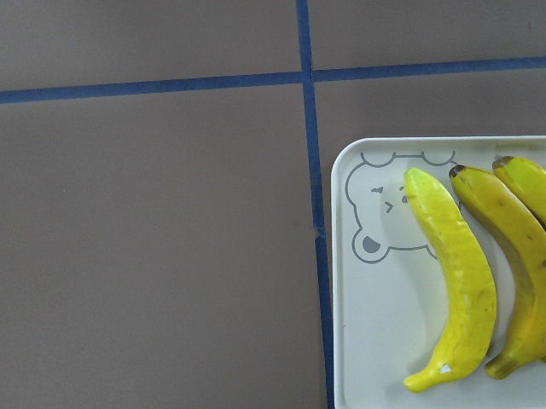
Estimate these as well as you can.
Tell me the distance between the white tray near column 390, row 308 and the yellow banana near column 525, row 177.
Straight line: 0.160 meters.
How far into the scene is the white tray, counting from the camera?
It's roughly 0.360 meters from the lens.
